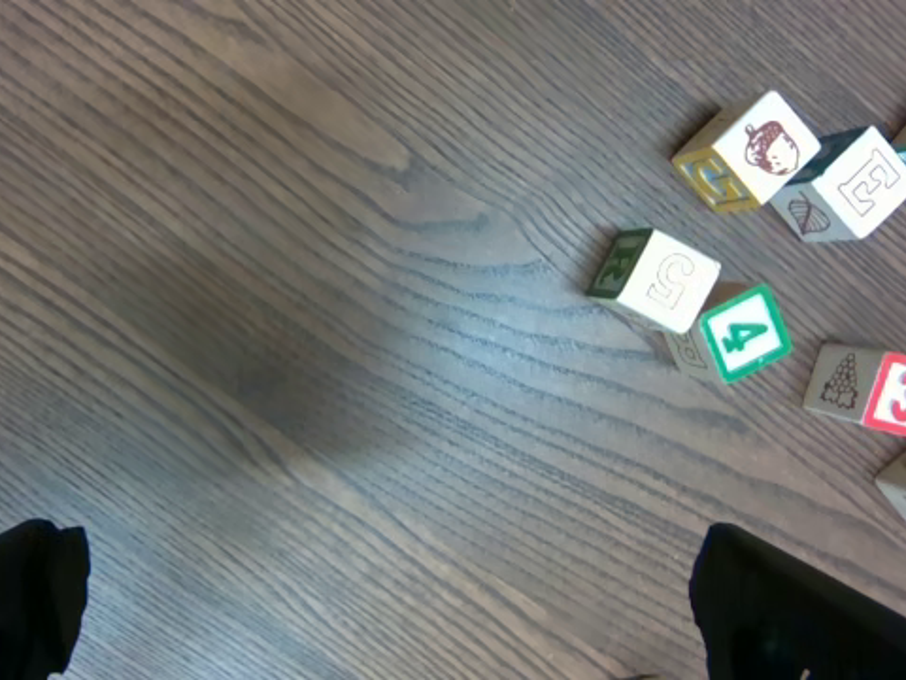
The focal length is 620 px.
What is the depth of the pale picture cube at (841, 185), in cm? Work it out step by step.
Real size ≈ 3.4 cm
Edge pixels: (816, 159), (879, 225)
Apparent size = √((879 - 816)² + (225 - 159)²) = 91 px
Depth = focal length · real size / apparent size = 620 · 3.4 / 91 = 23.2 cm
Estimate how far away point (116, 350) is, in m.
0.247
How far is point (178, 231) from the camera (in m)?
0.243
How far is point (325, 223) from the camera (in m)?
0.246
